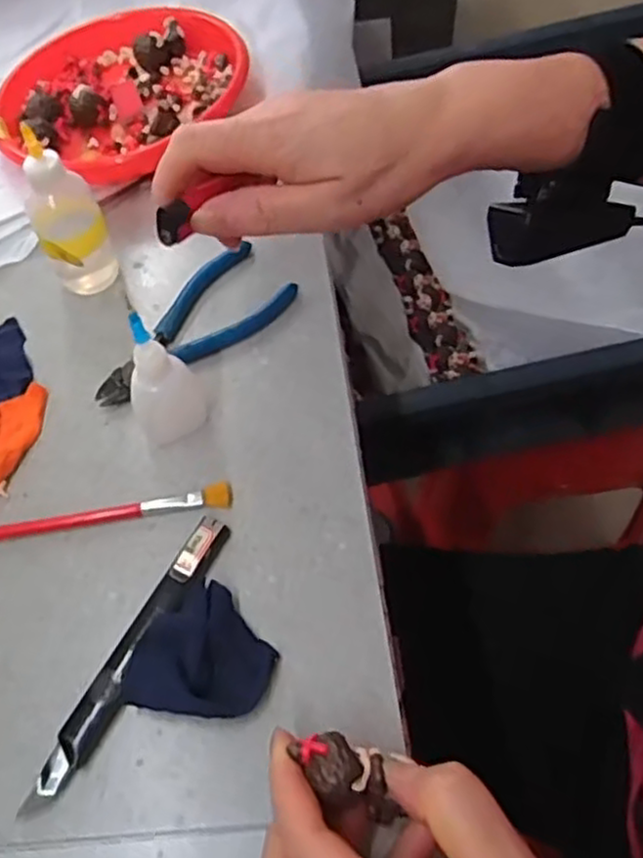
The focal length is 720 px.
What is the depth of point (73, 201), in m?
0.383
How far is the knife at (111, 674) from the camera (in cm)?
31.8
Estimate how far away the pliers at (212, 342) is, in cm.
40.8
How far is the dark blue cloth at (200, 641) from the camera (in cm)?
31.1
